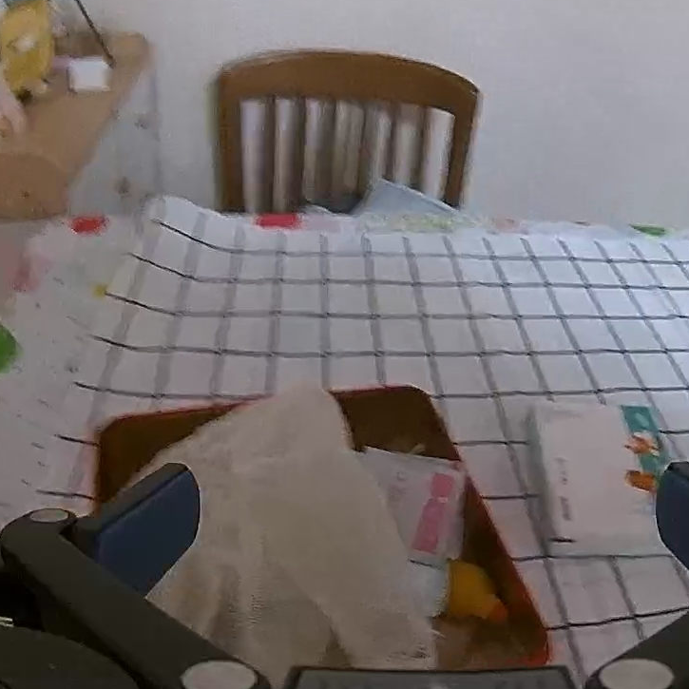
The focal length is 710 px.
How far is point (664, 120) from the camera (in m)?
1.43
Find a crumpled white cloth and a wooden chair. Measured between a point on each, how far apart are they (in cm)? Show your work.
Crumpled white cloth: pixel (284, 504), depth ≈ 25.7 cm
Wooden chair: pixel (340, 123), depth ≈ 124.8 cm
Offset across the image ≈ 40.8 cm
Depth offset = 124.8 - 25.7 = 99.1 cm
Total distance = √(offset across the image² + depth offset²) = √(40.8² + 99.1²) = 107.2 cm
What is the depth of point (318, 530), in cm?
25.5
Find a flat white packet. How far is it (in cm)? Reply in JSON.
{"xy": [580, 475], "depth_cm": 39.7}
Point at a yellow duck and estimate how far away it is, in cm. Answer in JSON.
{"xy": [474, 594], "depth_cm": 30.7}
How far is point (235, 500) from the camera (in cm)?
25.9
